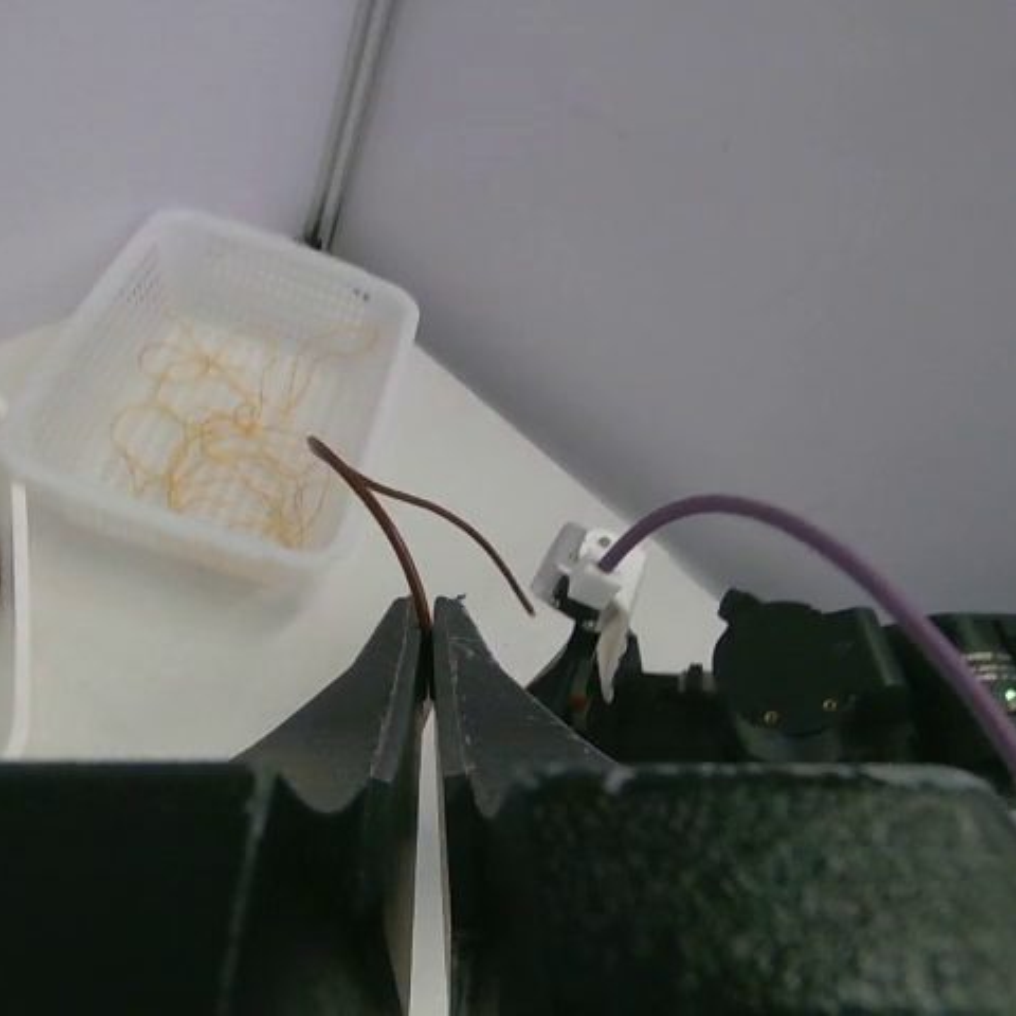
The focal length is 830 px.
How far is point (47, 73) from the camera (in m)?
0.617
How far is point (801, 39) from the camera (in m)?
0.626
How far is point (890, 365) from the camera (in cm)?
70.1
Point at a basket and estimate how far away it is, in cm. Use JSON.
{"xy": [265, 312], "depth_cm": 84.2}
